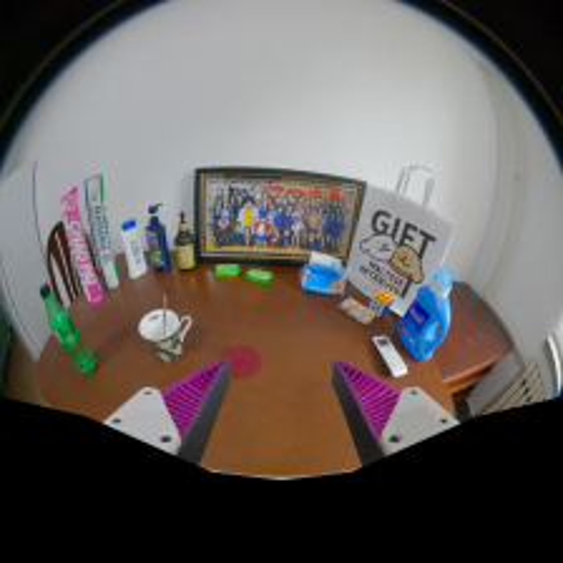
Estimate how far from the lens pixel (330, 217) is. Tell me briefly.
Depth: 78.3 cm.

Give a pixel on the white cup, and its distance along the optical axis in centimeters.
(164, 327), 44.3 cm

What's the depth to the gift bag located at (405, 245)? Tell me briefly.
Around 56.4 cm.

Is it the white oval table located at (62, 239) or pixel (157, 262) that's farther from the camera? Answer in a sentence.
No white oval table in view, so I can't say.

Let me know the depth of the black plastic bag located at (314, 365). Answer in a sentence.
I don't see the black plastic bag anywhere in the frame.

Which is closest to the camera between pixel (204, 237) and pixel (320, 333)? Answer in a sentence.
Pretty sure it's pixel (320, 333).

